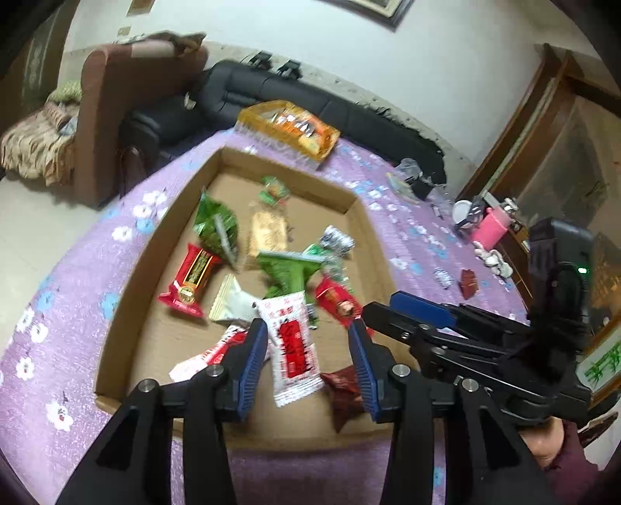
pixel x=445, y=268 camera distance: 38.9 cm
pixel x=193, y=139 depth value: 107.0 cm
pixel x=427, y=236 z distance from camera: 43.7 cm
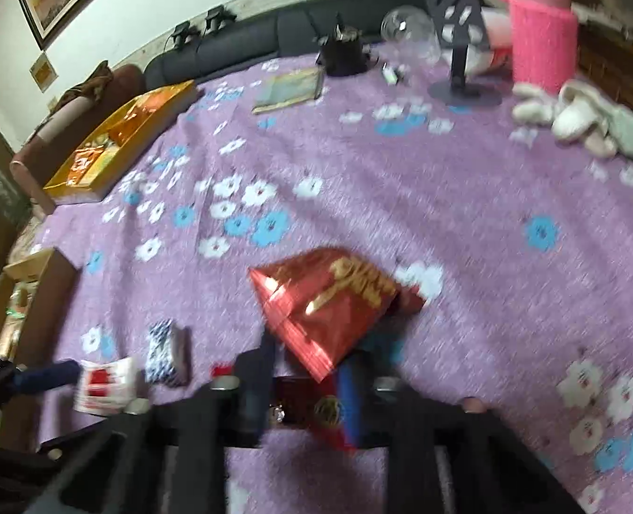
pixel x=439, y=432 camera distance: 6.2 cm
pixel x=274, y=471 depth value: 9.5 cm
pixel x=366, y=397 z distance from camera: 7.6 cm
